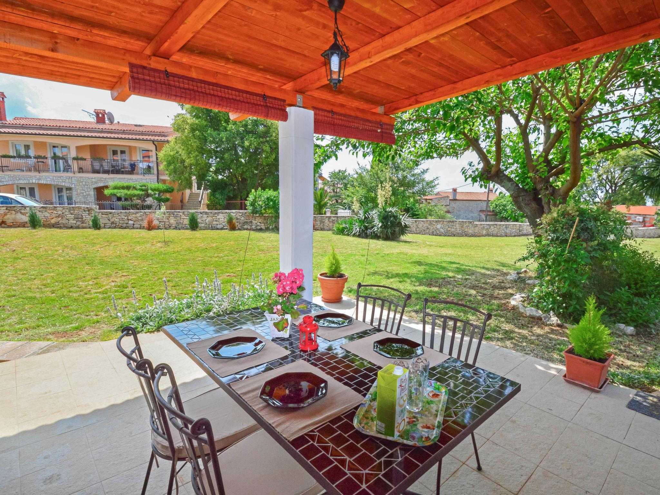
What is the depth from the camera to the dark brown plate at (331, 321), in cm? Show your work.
Edges: (313, 320), (353, 320)
Real size across the view ≈ 26.7 cm
Size in the image = 353 - 313 = 40 px
Focal length ≈ 330 px
Depth = focal length * real size / size in the image = 330 * 26.7 / 40 = 220.3 cm
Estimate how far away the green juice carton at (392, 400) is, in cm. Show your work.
Edges: (393, 364), (390, 436)
Real size across the view ≈ 24.7 cm
Size in the image = sqrt((393 - 390)^2 + (436 - 364)^2) = 72 px
Depth = focal length * real size / size in the image = 330 * 24.7 / 72 = 113.2 cm
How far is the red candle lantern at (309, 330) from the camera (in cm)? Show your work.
Edges: (307, 314), (308, 350)
Real size across the view ≈ 19.5 cm
Size in the image = sqrt((308 - 307)^2 + (350 - 314)^2) = 36 px
Depth = focal length * real size / size in the image = 330 * 19.5 / 36 = 178.8 cm
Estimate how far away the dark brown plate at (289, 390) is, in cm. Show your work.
Edges: (260, 390), (327, 390)
Real size across the view ≈ 27.9 cm
Size in the image = 327 - 260 = 67 px
Depth = focal length * real size / size in the image = 330 * 27.9 / 67 = 137.4 cm
